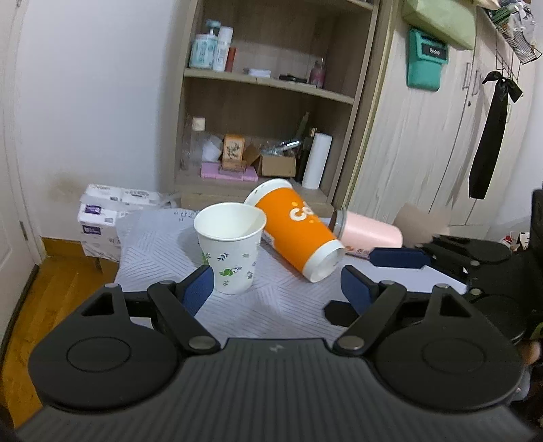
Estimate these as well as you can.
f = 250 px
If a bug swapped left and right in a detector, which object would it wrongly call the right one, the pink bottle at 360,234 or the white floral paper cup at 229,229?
the white floral paper cup
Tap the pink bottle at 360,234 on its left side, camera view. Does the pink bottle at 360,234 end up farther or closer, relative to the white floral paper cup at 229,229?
farther
